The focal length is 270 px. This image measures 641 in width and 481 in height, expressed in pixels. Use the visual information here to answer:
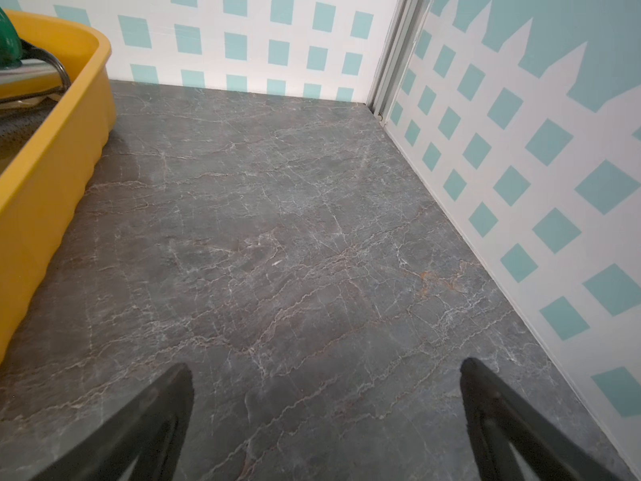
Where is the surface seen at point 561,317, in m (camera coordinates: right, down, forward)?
(0.233, 0.068, 0.259)

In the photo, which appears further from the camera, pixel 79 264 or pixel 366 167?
pixel 366 167

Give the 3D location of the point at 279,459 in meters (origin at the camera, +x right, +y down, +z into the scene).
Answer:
(-0.021, 0.105, 0.142)

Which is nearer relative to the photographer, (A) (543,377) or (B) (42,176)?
(B) (42,176)

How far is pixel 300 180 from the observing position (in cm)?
28.4

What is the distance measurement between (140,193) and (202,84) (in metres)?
0.25

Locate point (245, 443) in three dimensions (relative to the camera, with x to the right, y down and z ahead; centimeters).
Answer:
(-3.9, 9.8, 14.3)

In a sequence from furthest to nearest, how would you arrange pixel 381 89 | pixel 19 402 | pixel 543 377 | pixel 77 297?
pixel 381 89 > pixel 543 377 > pixel 77 297 > pixel 19 402

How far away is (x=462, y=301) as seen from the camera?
230mm

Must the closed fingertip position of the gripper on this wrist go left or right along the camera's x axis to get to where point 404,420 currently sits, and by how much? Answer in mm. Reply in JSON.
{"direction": "right", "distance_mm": 49}

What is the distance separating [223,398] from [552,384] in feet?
0.76

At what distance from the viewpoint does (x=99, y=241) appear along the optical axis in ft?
0.64

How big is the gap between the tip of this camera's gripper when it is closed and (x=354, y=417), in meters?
0.08

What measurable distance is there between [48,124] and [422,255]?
27.9 cm

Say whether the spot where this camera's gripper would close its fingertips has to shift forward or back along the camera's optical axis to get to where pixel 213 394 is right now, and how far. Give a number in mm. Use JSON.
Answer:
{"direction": "forward", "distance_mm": 56}

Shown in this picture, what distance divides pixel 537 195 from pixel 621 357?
142 mm

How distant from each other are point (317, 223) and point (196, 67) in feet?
1.02

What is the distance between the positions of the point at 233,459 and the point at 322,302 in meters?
0.10

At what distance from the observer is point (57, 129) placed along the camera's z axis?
14.9cm

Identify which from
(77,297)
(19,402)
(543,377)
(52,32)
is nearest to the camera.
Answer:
(19,402)

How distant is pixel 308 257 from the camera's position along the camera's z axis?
22.4 centimetres

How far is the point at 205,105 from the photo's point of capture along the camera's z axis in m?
0.34

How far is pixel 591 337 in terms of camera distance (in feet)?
0.78

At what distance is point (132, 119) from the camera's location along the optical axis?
287 millimetres

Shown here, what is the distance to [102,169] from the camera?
23.6 centimetres

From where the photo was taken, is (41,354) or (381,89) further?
(381,89)

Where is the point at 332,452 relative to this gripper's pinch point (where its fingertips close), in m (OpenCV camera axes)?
(0.005, 0.058, 0.051)
